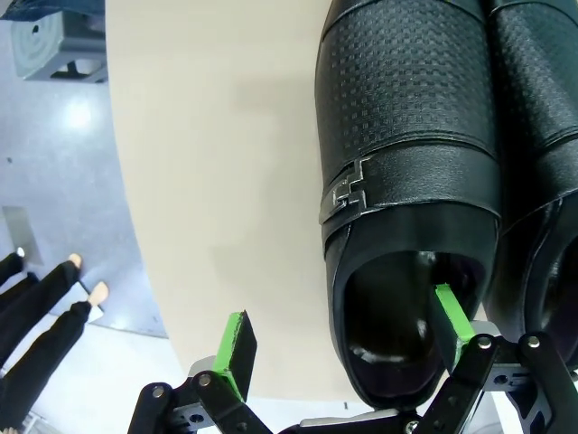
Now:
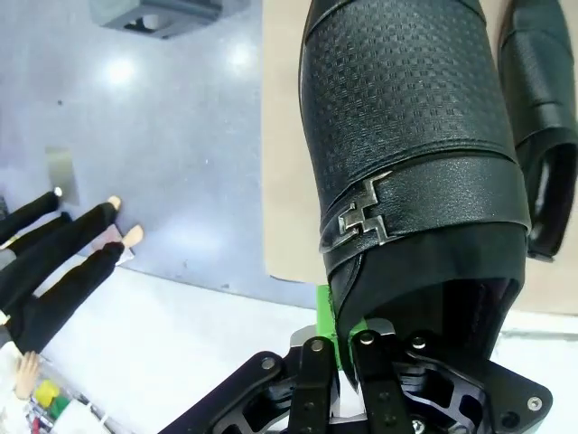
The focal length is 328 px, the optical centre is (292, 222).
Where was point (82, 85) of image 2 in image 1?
[28, 140]
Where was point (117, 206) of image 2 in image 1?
[78, 264]
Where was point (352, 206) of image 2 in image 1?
moved
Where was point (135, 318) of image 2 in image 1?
[116, 374]
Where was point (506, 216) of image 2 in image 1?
on the gripper
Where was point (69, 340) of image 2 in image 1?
[57, 398]
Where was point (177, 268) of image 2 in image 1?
[148, 321]
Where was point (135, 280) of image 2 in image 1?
[109, 337]
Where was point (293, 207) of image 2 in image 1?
[200, 313]
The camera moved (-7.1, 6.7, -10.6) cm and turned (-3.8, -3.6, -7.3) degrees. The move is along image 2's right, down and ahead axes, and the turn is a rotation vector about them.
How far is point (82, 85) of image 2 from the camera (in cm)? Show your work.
Same point in image 1: (28, 140)
Lens distortion: too large to triangulate
Estimated depth ≈ 140.2 cm
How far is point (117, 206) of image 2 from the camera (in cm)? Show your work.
Same point in image 1: (78, 264)
Lens distortion: too large to triangulate
Estimated depth ≈ 167.2 cm
